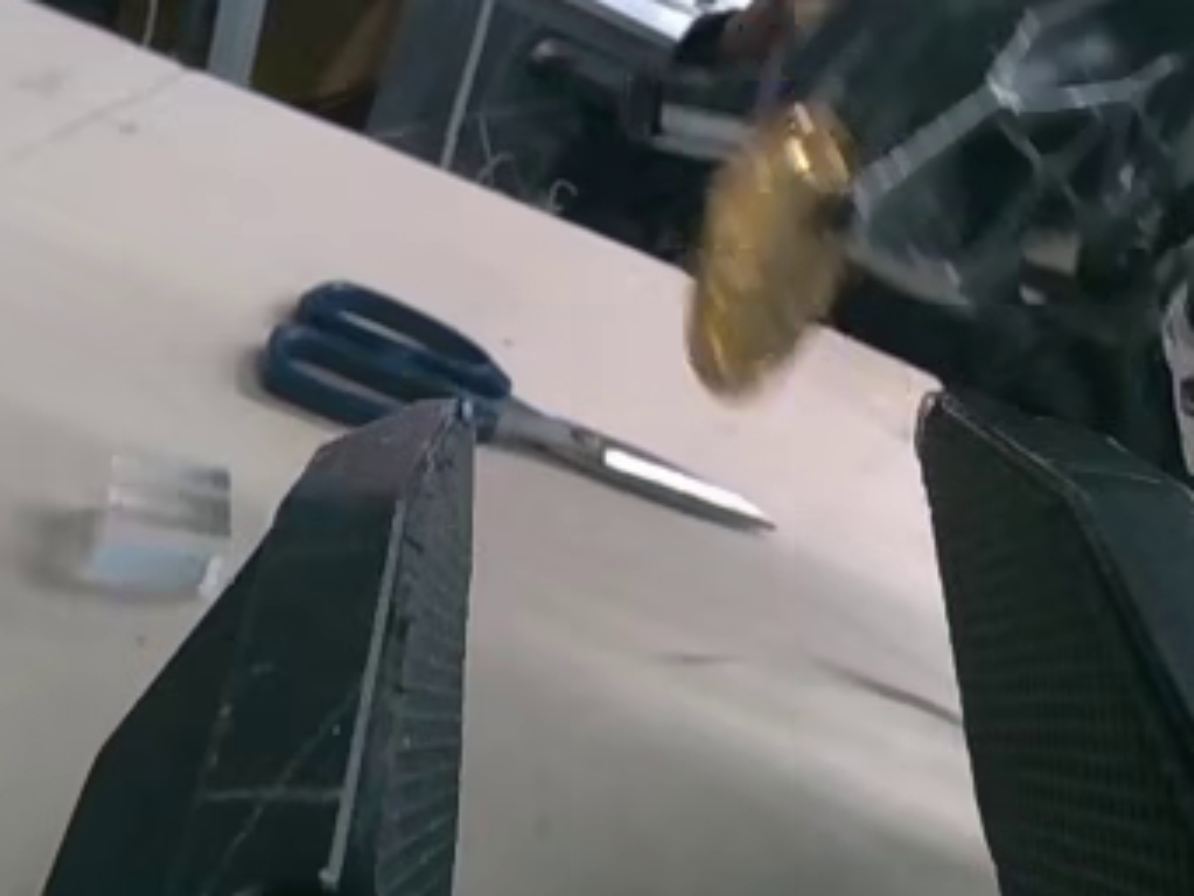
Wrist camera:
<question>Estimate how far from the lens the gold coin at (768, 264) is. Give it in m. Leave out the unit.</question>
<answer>0.102</answer>
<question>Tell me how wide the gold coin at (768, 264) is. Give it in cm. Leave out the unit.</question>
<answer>1.1</answer>
